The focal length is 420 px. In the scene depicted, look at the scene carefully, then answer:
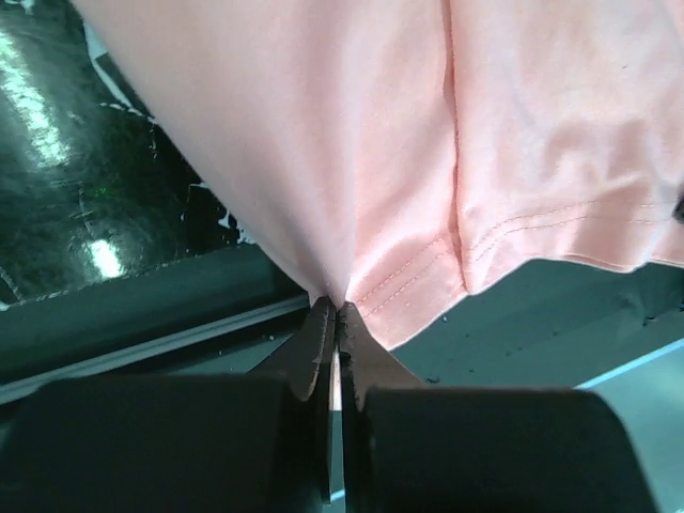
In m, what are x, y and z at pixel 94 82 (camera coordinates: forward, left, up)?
(0.109, 0.066, 0.047)

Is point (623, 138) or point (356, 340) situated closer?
point (356, 340)

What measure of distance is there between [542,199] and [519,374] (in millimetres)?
119

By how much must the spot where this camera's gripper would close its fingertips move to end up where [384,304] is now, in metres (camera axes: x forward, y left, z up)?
(0.020, -0.018, 0.002)

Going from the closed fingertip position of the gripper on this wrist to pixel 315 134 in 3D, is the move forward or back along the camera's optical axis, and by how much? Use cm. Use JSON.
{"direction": "back", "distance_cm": 2.1}

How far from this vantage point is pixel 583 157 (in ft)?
0.534

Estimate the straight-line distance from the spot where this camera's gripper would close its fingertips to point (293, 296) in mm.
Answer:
24

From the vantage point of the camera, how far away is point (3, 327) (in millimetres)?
130

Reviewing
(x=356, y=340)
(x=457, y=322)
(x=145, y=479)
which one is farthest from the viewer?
(x=457, y=322)

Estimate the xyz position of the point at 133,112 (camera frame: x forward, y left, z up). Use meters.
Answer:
(0.115, 0.059, 0.041)

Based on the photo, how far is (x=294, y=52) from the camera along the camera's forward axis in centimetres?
11.5

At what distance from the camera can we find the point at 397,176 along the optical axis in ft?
0.484

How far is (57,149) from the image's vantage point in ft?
0.370

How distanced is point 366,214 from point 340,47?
0.055m

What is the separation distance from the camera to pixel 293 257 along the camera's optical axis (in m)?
0.146

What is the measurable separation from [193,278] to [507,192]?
0.402 feet

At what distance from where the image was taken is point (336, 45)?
0.119 m

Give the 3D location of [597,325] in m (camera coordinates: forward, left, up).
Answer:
(0.248, -0.153, -0.039)

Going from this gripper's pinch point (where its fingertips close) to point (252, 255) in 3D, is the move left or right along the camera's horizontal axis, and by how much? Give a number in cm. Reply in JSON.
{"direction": "left", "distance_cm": 3.1}

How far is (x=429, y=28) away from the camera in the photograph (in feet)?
0.418

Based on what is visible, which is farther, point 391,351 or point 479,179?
point 391,351

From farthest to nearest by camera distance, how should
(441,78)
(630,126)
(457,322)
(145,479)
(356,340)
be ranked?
(457,322)
(630,126)
(441,78)
(356,340)
(145,479)

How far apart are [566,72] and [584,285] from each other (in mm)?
125

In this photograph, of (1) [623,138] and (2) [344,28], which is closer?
(2) [344,28]

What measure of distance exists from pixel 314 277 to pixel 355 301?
25mm

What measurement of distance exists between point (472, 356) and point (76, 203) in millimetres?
188

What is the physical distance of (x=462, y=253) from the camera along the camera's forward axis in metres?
0.171
